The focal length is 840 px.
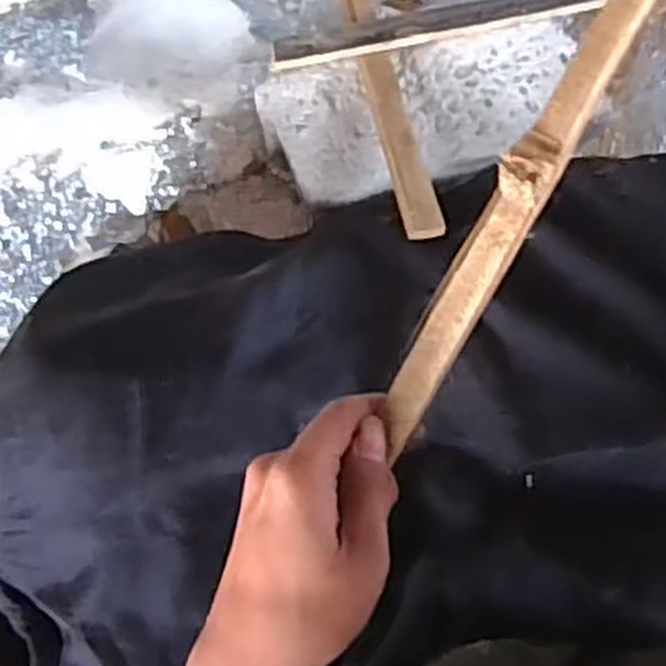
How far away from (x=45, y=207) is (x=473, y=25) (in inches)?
14.67

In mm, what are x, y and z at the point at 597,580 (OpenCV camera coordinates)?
(155, 145, 490)

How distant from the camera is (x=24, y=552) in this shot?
1.759 ft

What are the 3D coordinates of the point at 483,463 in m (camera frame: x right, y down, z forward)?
(0.099, 0.087, 0.556)

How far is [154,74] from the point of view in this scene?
2.400 ft

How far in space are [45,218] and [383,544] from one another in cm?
49.7

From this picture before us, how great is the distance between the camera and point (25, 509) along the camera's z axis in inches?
20.35

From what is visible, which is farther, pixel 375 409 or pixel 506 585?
pixel 506 585

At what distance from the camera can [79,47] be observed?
743 millimetres

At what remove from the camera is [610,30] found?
35.8 cm

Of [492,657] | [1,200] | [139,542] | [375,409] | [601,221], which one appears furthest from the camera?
[1,200]

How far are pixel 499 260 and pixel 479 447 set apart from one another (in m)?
0.220

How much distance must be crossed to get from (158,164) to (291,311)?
23.4 centimetres

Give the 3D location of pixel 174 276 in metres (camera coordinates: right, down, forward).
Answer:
(-0.112, -0.039, 0.602)

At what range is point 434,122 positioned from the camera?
0.640 metres

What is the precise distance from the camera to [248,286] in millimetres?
576

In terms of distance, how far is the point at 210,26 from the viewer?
2.445 ft

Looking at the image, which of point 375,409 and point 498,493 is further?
point 498,493

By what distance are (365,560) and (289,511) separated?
0.039m

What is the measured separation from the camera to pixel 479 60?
0.647 metres

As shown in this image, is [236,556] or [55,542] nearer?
[236,556]

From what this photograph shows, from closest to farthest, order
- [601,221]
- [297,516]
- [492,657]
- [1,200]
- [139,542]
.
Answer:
1. [297,516]
2. [492,657]
3. [139,542]
4. [601,221]
5. [1,200]

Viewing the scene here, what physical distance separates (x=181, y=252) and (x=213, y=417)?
0.595 ft
